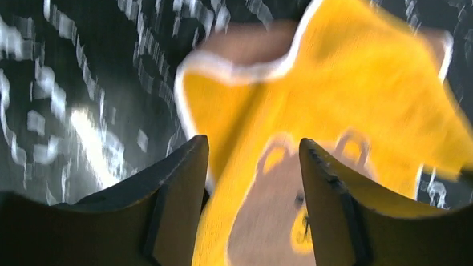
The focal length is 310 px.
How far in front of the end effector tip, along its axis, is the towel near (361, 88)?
4.3 inches

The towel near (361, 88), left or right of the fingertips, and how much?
Right 3.6 inches

